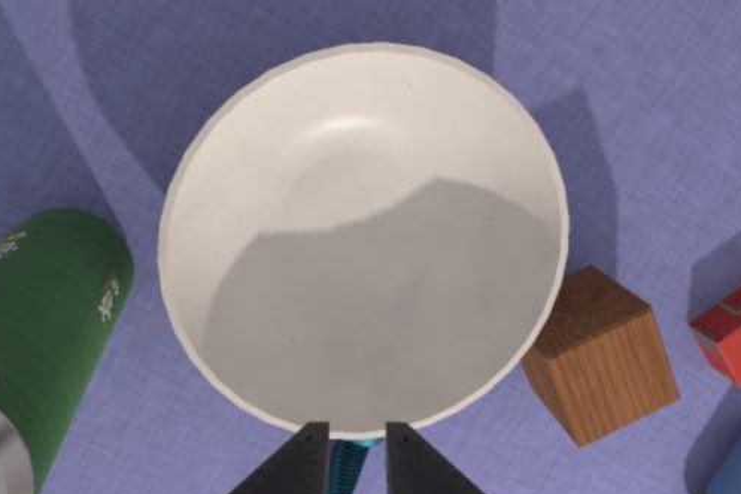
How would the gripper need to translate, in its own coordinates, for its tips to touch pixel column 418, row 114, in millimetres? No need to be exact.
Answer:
24 right, 43 up and 146 forward
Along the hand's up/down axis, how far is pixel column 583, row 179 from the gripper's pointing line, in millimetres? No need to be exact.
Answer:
9 up
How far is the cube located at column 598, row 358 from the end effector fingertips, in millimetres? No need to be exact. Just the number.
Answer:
167
